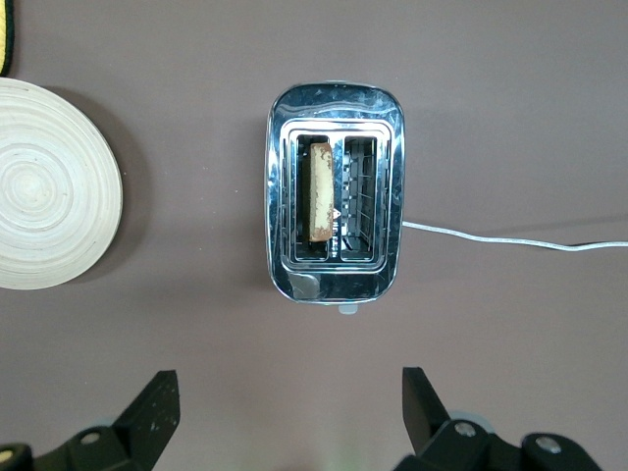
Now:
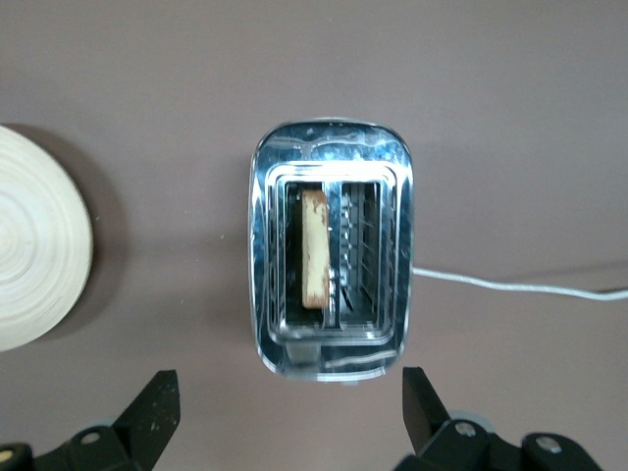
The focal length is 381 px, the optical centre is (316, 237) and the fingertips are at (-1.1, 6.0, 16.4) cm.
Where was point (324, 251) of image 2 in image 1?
[330, 190]
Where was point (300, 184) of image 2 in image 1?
[309, 139]
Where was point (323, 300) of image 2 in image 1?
[328, 232]
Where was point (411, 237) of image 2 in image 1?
[402, 184]
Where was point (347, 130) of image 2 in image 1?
[350, 92]
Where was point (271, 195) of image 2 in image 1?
[284, 147]
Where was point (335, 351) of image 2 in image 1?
[336, 279]
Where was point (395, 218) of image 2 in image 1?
[389, 167]
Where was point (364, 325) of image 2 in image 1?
[361, 258]
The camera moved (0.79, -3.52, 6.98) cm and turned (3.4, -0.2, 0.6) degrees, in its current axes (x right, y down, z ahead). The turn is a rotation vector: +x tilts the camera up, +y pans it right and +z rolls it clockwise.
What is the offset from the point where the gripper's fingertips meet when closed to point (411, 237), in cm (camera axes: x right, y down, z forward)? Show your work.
Same point in image 1: (402, 184)
Lens distortion: small
Corrected for the turn = (402, 184) rotated by (-3.4, 0.2, -0.6) degrees = (402, 206)
Disparity in y = 206 - 237 = -31 px
Pixels from centre = 206 - 237 = -31 px
Depth = (focal length × move down - pixels from centre × move ahead) / disparity = (381 × (-3.52) - (-31) × 6.98) / (-31) = (-1341.12 - (-216.38)) / (-31) = -1124.74 / (-31) = 36.3 cm
Right of the camera = (x - centre x) × depth / focal length = (411 - 316) × 36.3 / 381 = 9.1 cm
Down from the camera = (y - centre y) × depth / focal length = (237 - 237) × 36.3 / 381 = 0.0 cm
From the fingertips = (right, down, depth) - fingertips = (9.1, 0.0, 36.3) - (-1.1, 6.0, 16.4) = (10.2, -6.0, 19.9) cm
Between the fingers? no
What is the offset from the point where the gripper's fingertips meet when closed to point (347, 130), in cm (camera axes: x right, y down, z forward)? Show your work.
Same point in image 1: (350, 92)
Lens distortion: small, but the parallax is too slight for a reliable depth
Depth ≈ 34.0 cm
Right of the camera = (x - centre x) × depth / focal length = (347 - 316) × 34.0 / 381 = 2.8 cm
Down from the camera = (y - centre y) × depth / focal length = (130 - 237) × 34.0 / 381 = -9.5 cm
From the fingertips = (right, down, depth) - fingertips = (2.8, -9.5, 34.0) - (-1.1, 6.0, 16.4) = (3.9, -15.5, 17.6) cm
Between the fingers? no
